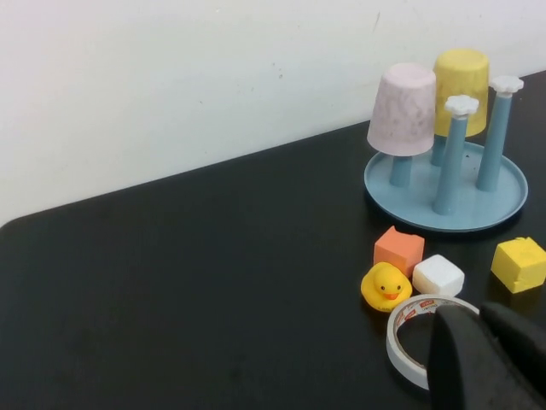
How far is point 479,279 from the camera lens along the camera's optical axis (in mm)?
525

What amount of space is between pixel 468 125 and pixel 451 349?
1.824ft

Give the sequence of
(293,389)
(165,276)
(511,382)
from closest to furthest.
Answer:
(511,382)
(293,389)
(165,276)

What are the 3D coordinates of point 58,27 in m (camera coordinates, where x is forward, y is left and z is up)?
(0.562, 0.232, 0.196)

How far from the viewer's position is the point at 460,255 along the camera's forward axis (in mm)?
555

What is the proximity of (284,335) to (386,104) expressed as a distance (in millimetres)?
293

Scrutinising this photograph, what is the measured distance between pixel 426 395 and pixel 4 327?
39.0cm

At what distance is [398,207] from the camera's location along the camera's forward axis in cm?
62.8

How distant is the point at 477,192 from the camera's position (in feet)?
2.116

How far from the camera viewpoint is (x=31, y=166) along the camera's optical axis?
0.629 metres

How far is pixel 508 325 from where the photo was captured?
101mm

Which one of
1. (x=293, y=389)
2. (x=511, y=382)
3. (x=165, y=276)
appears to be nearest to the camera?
(x=511, y=382)

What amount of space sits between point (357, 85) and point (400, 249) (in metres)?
0.350

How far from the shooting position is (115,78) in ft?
2.026

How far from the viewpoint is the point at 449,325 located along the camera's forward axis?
0.103 metres

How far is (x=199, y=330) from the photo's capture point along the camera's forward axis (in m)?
0.486

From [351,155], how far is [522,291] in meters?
0.303

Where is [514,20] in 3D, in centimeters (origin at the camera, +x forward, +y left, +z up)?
(86.2, -39.4, 31.3)

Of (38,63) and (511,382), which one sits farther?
(38,63)

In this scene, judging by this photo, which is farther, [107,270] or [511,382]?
[107,270]

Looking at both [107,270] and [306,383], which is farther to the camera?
[107,270]

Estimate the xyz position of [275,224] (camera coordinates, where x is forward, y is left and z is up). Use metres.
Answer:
(0.612, -0.001, -0.017)

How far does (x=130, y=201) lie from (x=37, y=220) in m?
0.111
